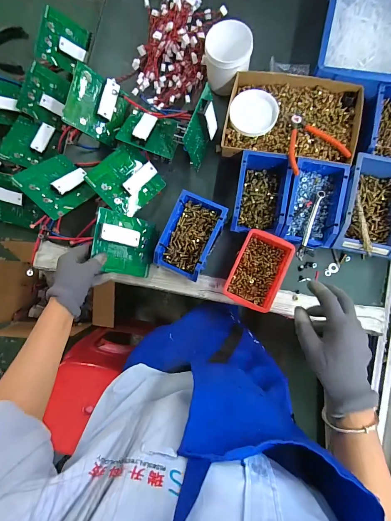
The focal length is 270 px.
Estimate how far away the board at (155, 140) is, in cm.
56.9
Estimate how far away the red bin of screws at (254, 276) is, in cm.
54.9
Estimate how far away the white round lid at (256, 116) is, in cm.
57.4
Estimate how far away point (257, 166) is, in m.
0.523
